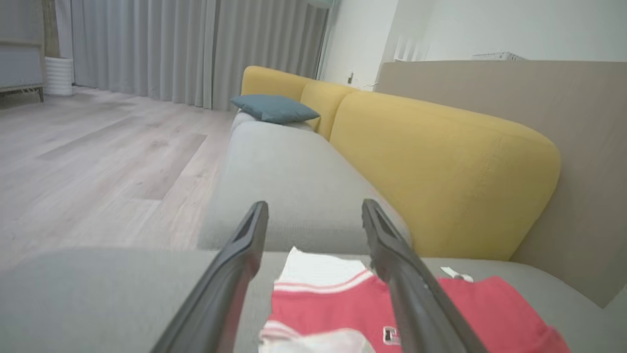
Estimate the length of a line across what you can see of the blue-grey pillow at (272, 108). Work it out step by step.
Physical size: about 58.4 cm
Opposite edges: (235, 105), (318, 113)
Size in the image = sqrt((318 - 235)^2 + (113 - 105)^2) = 83 px
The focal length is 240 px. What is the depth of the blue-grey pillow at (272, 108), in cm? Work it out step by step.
Distance = focal length * physical size / size in the image = 240 * 58.4 / 83 = 168.9 cm
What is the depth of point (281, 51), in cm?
324.2
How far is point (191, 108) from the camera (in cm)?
308.1
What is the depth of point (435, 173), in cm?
67.8
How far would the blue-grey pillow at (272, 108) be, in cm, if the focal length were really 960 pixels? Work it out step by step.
Distance = focal length * physical size / size in the image = 960 * 58.4 / 83 = 675.5 cm
